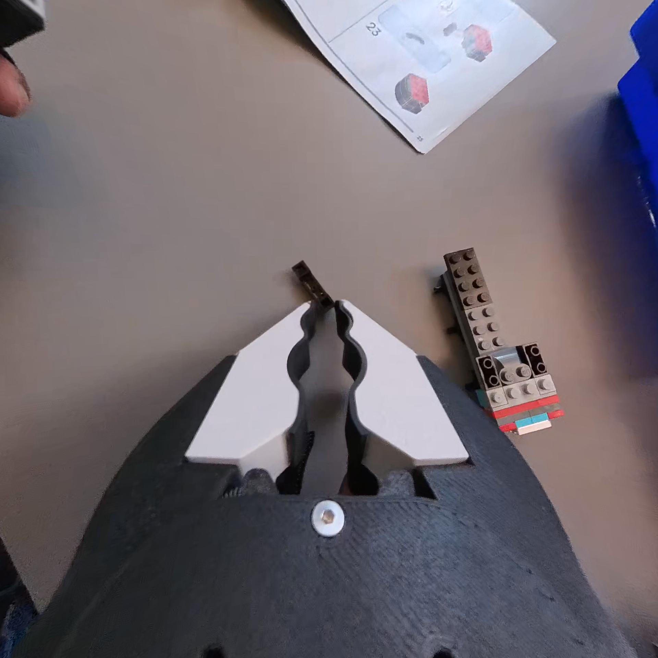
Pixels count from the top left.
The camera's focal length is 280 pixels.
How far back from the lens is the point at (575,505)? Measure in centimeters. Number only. 15
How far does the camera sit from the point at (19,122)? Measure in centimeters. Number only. 17
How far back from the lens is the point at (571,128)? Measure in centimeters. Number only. 18
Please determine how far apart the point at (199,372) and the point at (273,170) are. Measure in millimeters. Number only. 129
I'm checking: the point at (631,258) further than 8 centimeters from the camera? Yes
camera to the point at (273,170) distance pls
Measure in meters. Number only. 0.17
